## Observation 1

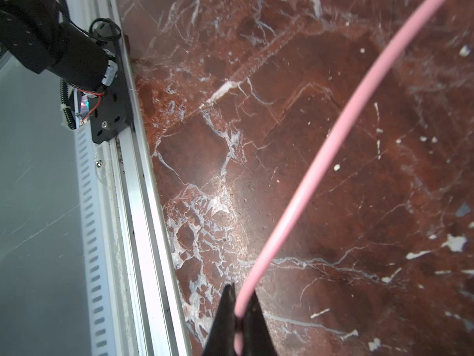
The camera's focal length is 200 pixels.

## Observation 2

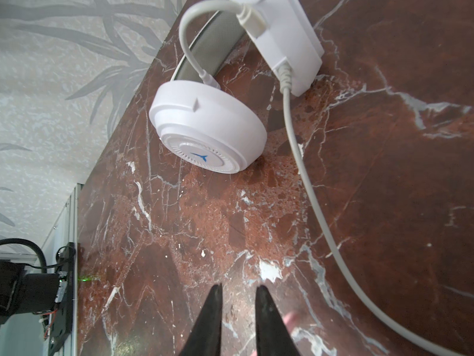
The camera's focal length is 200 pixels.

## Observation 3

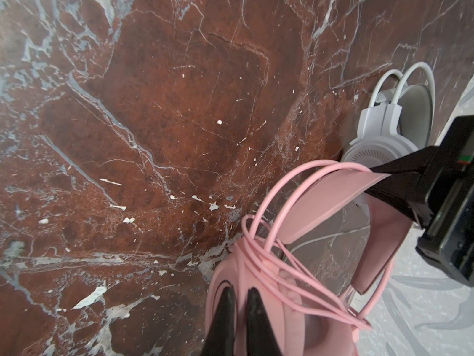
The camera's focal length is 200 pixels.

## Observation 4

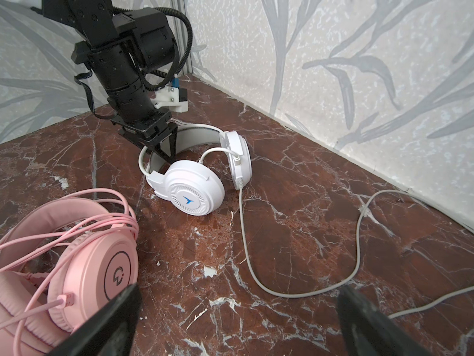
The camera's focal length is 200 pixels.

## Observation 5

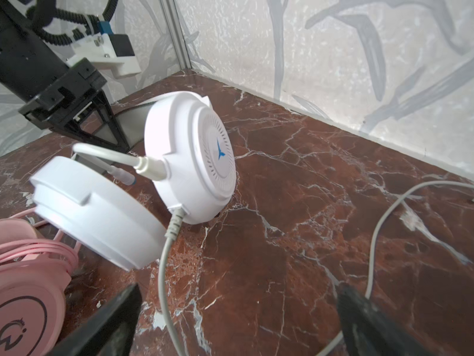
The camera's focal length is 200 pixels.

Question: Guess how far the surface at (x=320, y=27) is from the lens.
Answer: It's 33.3 centimeters away.

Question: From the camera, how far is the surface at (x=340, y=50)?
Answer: Its depth is about 32.8 centimeters.

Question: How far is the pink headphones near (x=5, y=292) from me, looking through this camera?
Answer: Approximately 16.4 centimeters.

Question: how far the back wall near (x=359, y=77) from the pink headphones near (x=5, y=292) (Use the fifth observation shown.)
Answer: approx 48.8 centimeters

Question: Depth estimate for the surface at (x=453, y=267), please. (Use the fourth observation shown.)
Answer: It's about 30.7 centimeters away.

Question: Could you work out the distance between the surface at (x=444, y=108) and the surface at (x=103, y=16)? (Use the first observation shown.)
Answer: The distance is about 49.2 centimeters.

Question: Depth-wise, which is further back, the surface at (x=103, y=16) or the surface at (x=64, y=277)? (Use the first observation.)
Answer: The surface at (x=103, y=16) lies farther out.

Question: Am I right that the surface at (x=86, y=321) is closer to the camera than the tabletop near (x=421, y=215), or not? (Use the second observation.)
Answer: no

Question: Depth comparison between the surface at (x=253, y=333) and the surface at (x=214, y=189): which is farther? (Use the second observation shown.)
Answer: Probably the surface at (x=214, y=189).

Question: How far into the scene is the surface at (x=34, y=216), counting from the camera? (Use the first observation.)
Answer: Around 32.1 centimeters.

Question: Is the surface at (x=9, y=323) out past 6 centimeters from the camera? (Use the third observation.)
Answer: yes

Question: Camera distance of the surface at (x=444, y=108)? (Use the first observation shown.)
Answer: 14.4 centimeters.

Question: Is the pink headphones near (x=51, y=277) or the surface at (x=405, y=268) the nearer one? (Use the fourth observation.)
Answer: Looks like the pink headphones near (x=51, y=277).

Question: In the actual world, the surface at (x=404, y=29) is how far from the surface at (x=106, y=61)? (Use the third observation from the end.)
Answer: approx 40.4 centimeters

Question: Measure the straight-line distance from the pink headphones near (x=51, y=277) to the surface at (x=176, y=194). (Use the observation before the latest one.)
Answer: Straight line: 16.0 centimeters.

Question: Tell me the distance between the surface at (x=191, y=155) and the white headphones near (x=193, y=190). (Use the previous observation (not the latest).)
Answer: Around 17.6 centimeters.

